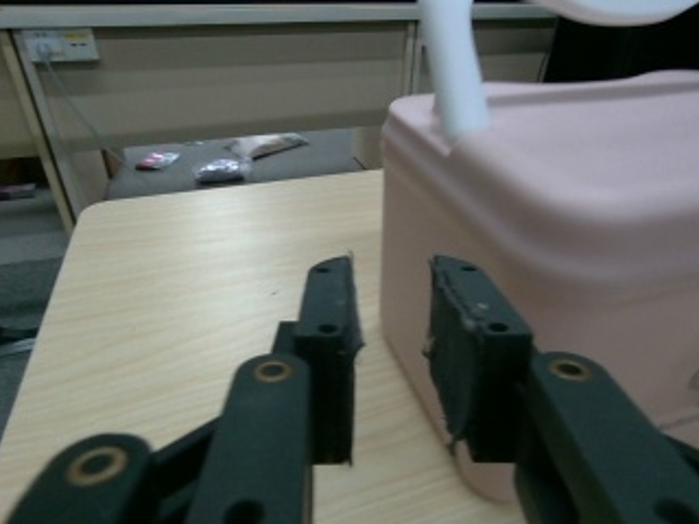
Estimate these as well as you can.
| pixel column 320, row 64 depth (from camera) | 1.5 m |
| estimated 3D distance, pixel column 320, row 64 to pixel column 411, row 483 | 1.5 m |
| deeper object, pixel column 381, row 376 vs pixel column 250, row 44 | Pixel column 250, row 44 |
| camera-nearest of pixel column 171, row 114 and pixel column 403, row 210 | Pixel column 403, row 210 |
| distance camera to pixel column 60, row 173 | 1.5 m |
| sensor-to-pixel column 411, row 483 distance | 0.2 m |
